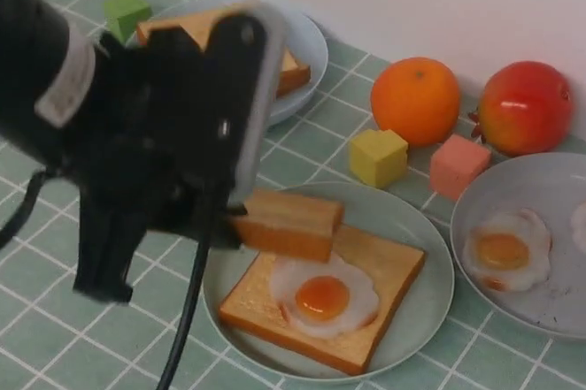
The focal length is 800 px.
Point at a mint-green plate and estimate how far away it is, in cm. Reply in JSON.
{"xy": [429, 301], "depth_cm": 59.4}
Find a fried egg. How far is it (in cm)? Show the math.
Location: (323, 297)
Edge pixels: (274, 300), (375, 292)
Size in pixels = sqrt((375 - 274)^2 + (300 - 292)^2) = 101 px
Real size ≈ 7.3 cm
Distance from the camera = focal length * real size / size in pixels = 800 * 7.3 / 101 = 57.8 cm
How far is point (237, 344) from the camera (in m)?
0.571
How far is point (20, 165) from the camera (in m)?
0.684
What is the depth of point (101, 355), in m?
0.574
